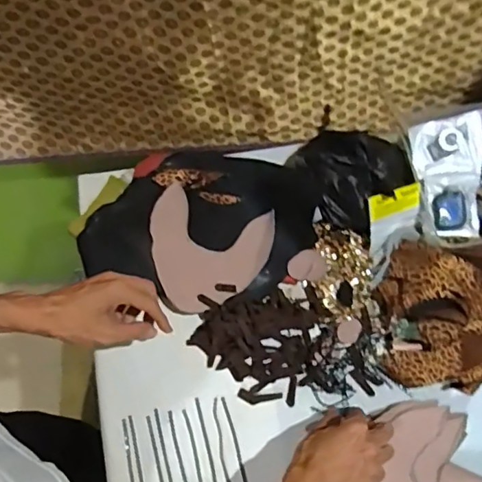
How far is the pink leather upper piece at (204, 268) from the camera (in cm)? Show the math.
Opposite edges: (178, 182), (178, 313)
Real size ≈ 17.6 cm
Apparent size = 313 − 182 = 131 px
Focal length ≈ 520 px
Depth = focal length × real size ÷ apparent size = 520 × 17.6 ÷ 131 = 69.9 cm
